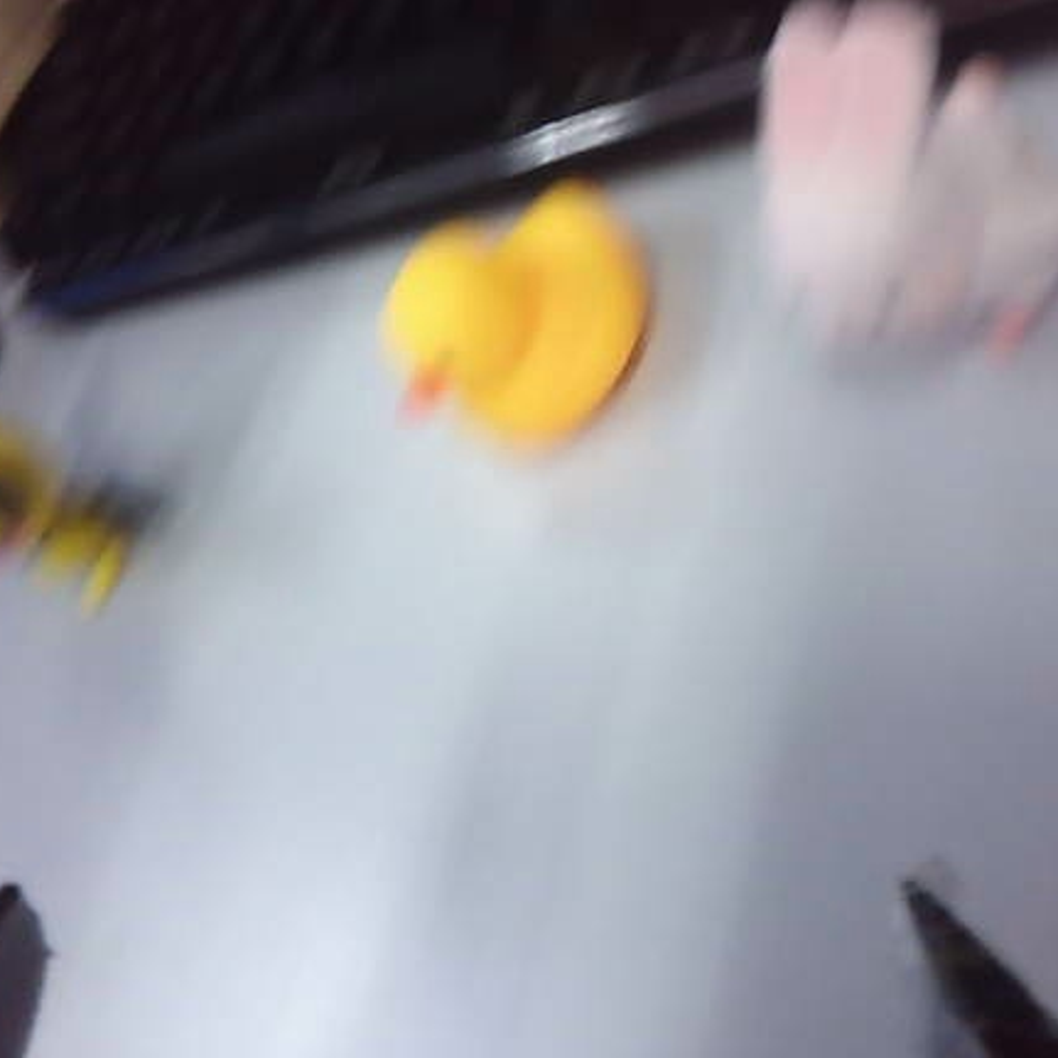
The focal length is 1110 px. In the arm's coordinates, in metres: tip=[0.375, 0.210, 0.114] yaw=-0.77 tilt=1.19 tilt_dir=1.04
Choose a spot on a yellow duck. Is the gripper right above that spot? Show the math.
Yellow duck: pixel (516, 320)
Spot straight below the gripper: (813, 1022)
Gap right in the picture ≈ -0.032 m
Gap up in the picture ≈ 0.115 m
Picture right, in the arm's axes = (cos(yaw), sin(yaw)) = (cos(-0.77), sin(-0.77)) = (0.718, -0.696)
Picture up, in the arm's axes = (-sin(yaw), cos(yaw)) = (0.696, 0.718)
Move = gap right × picture right + gap up × picture up = -0.032 × (0.718, -0.696) + 0.115 × (0.696, 0.718) = (0.057, 0.105) m
New position = tip + move = (0.375, 0.210) + (0.057, 0.105) = (0.432, 0.315) m
Distance to move = √(0.057² + 0.105²) = 0.119 m
Lined up (within 0.02 m)? 0.119 ≥ 0.02, so no
